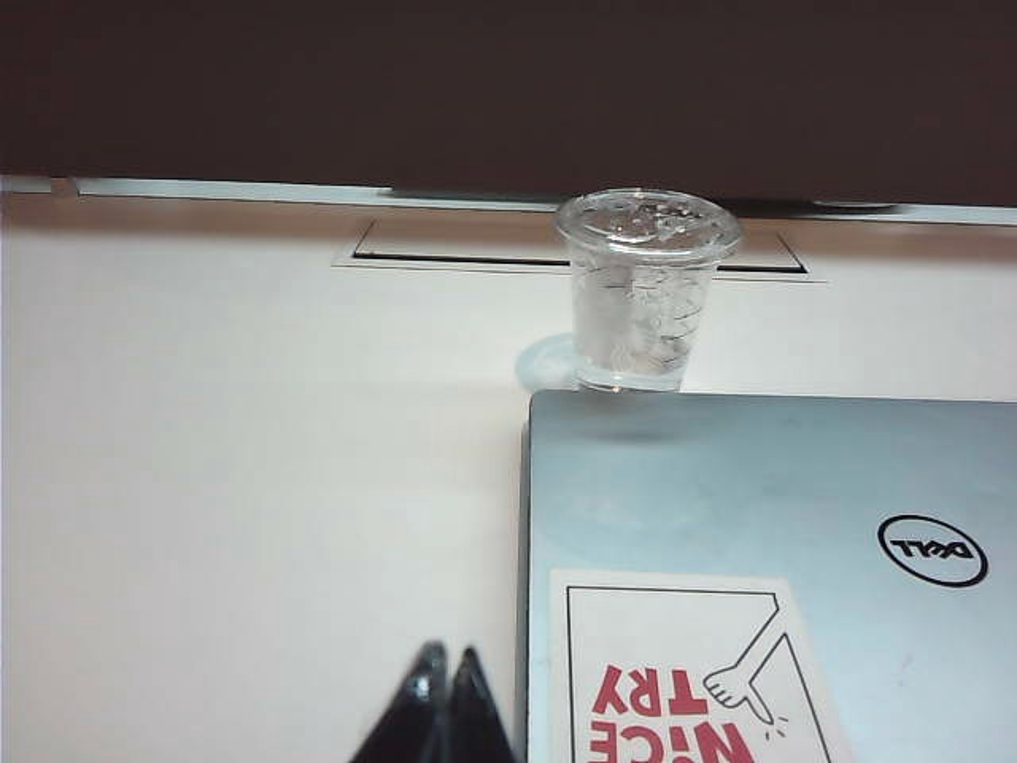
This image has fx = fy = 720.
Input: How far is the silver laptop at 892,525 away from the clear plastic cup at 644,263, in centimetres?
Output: roughly 16 centimeters
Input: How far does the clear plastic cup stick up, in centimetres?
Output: I'd say 11 centimeters.
